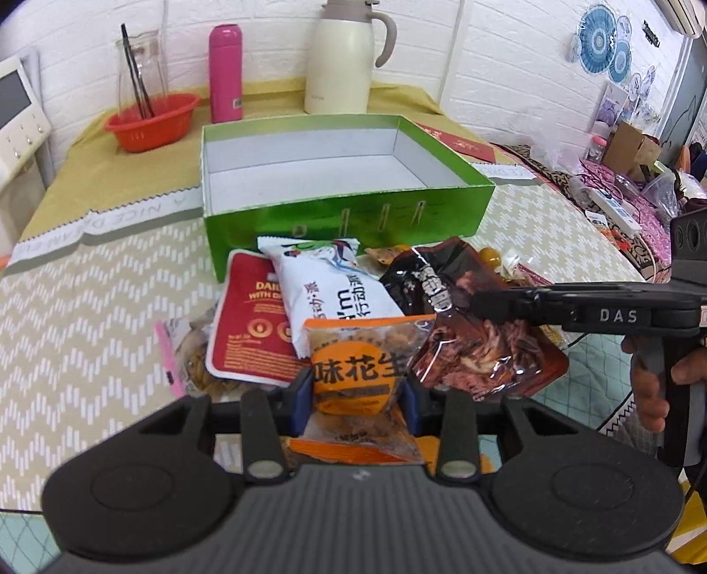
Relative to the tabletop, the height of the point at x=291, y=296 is 4.9cm.
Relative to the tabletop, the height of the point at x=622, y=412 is 0.0cm.
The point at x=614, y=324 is 11.5cm above the tabletop.
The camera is 20.1cm above the tabletop.
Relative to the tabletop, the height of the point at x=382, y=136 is 3.4cm.
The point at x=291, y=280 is 5.1cm above the tabletop.
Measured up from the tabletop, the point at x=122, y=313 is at 0.0cm.
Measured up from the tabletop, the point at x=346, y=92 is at 5.3cm.
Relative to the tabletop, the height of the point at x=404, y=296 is 4.6cm.
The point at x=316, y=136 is 3.7cm above the tabletop.
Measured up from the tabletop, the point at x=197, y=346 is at 3.6cm.
